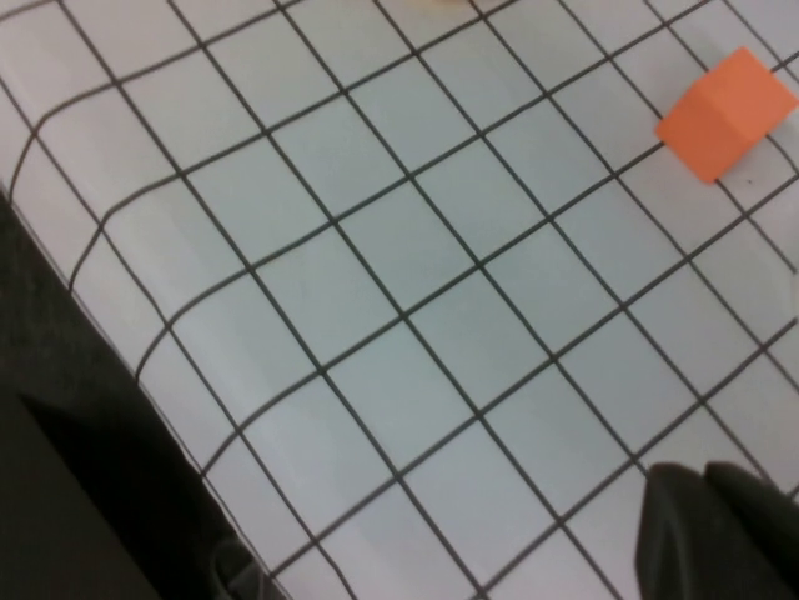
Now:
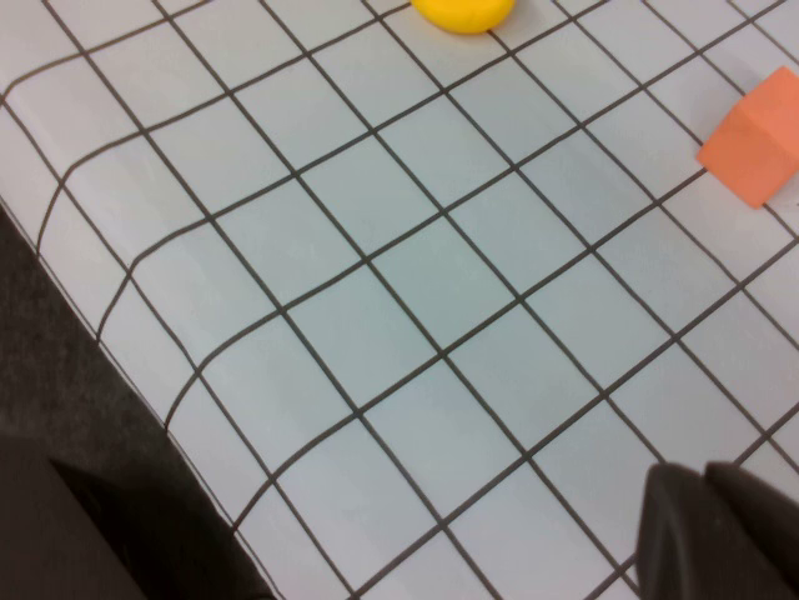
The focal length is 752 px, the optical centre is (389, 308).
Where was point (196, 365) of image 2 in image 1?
[167, 320]
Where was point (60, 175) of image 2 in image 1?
[33, 125]
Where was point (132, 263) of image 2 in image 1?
[104, 216]
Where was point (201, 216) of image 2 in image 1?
[172, 172]
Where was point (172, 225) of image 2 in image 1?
[144, 180]
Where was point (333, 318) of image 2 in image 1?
[300, 278]
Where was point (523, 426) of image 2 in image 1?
[477, 387]
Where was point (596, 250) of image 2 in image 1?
[554, 219]
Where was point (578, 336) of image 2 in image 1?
[533, 302]
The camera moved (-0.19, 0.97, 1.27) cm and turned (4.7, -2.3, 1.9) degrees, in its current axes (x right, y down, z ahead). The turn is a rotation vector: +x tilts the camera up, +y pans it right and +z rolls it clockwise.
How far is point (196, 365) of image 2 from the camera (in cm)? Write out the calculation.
Same point in image 1: (167, 320)
Lens distortion: small
With the camera's turn undone = (167, 320) rotated by (-4.7, 2.3, -1.9) degrees = (200, 388)
Parallax in y = 388 - 365 = 23 px
Pixels from centre = 388 - 308 = 80 px
Depth = (focal length · move down - pixels from centre · move ahead) / parallax = (752 · 0.97 - 80 · 1.27) / 23 = (729.44 - 101.6) / 23 = 627.84 / 23 = 27.3 cm
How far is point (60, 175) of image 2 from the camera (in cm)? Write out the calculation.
Same point in image 1: (33, 125)
Lens distortion: small
With the camera's turn undone = (33, 125) rotated by (-4.7, 2.3, -1.9) degrees = (70, 203)
Parallax in y = 203 - 175 = 28 px
Pixels from centre = 203 - 308 = -105 px
Depth = (focal length · move down - pixels from centre · move ahead) / parallax = (752 · 0.97 - (-105) · 1.27) / 28 = (729.44 - (-133.35)) / 28 = 862.79 / 28 = 30.8 cm
